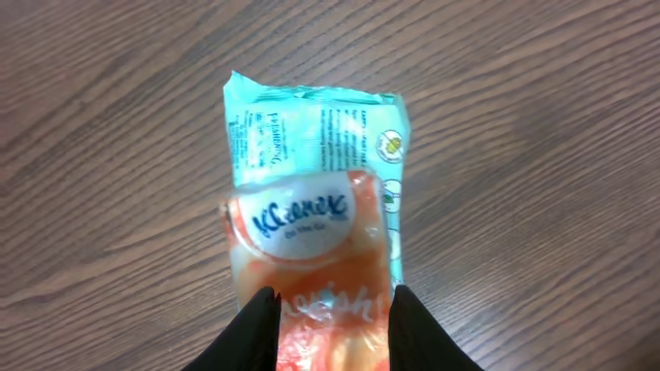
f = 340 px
How distant is point 430,224 from point 523,57? (in centimeters) Roughly is fine. Tell me briefly. -> Measured in 3D, the distance from point 523,57 to point 430,224 is 14 centimetres.
please estimate depth for point 56,353
(in centimeters) Roughly is fine. Tell me briefly. -> From the lens, point 56,353 is about 24 centimetres away.
depth check: point 119,200 vs point 298,257, which is farther
Tell me briefly. -> Of the two, point 119,200 and point 298,257, the farther is point 119,200.
Not the pixel distance, the real one: how far is point 463,160 from point 119,200? (in centimeters) Roughly is fine. Tell me briefly. -> The segment joining point 463,160 and point 119,200 has a length of 25 centimetres.
Tell me if point 463,160 is nearer to the camera than 57 centimetres. -> yes
Measure point 56,353 to point 298,257, straight line. (in centimeters) Roughly is fine. Tell me briefly. -> Straight-line distance, point 56,353 to point 298,257: 25 centimetres.
I'm trying to figure out if point 523,57 or point 430,345 is closer to the camera. Which? Tell me briefly. -> Between point 523,57 and point 430,345, the lens is nearest to point 430,345.
is point 430,224 closer than 51 centimetres to the camera -> yes
